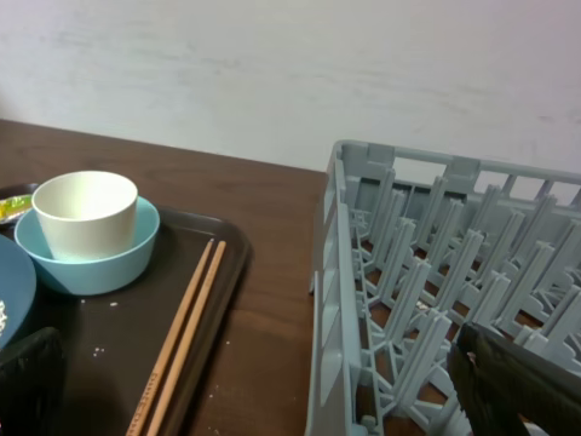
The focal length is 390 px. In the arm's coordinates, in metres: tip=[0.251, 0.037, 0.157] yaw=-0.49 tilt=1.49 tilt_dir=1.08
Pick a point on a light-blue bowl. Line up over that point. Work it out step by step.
Light-blue bowl: pixel (92, 277)
Going straight down, the gripper lands: below the picture
Offset right in the picture ≈ -0.117 m
Offset up in the picture ≈ 0.175 m
Picture right, in the arm's axes = (cos(yaw), sin(yaw)) = (cos(-0.49), sin(-0.49)) = (0.882, -0.471)
Picture up, in the arm's axes = (-sin(yaw), cos(yaw)) = (0.471, 0.882)
Move = offset right × picture right + offset up × picture up = -0.117 × (0.882, -0.471) + 0.175 × (0.471, 0.882) = (-0.021, 0.209) m
New position = tip + move = (0.251, 0.037) + (-0.021, 0.209) = (0.230, 0.246) m
Length of the move = √((-0.021)² + 0.209²) = 0.210 m
Lined up already (within 0.02 m)? 0.210 ≥ 0.02, so no
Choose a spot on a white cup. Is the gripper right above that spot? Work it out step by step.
White cup: pixel (84, 201)
Going straight down, the gripper lands: below the picture
Offset right in the picture ≈ -0.137 m
Offset up in the picture ≈ 0.226 m
Picture right, in the arm's axes = (cos(yaw), sin(yaw)) = (cos(-0.49), sin(-0.49)) = (0.882, -0.471)
Picture up, in the arm's axes = (-sin(yaw), cos(yaw)) = (0.471, 0.882)
Move = offset right × picture right + offset up × picture up = -0.137 × (0.882, -0.471) + 0.226 × (0.471, 0.882) = (-0.014, 0.264) m
New position = tip + move = (0.251, 0.037) + (-0.014, 0.264) = (0.237, 0.301) m
Length of the move = √((-0.014)² + 0.264²) = 0.264 m
Lined up (within 0.02 m)? 0.264 ≥ 0.02, so no
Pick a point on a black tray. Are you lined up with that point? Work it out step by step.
Black tray: pixel (125, 328)
Going straight down, the gripper lands: below the picture
Offset right in the picture ≈ -0.089 m
Offset up in the picture ≈ 0.156 m
Picture right, in the arm's axes = (cos(yaw), sin(yaw)) = (cos(-0.49), sin(-0.49)) = (0.882, -0.471)
Picture up, in the arm's axes = (-sin(yaw), cos(yaw)) = (0.471, 0.882)
Move = offset right × picture right + offset up × picture up = -0.089 × (0.882, -0.471) + 0.156 × (0.471, 0.882) = (-0.005, 0.180) m
New position = tip + move = (0.251, 0.037) + (-0.005, 0.180) = (0.246, 0.217) m
Length of the move = √((-0.005)² + 0.180²) = 0.180 m
Lined up (within 0.02 m)? 0.180 ≥ 0.02, so no
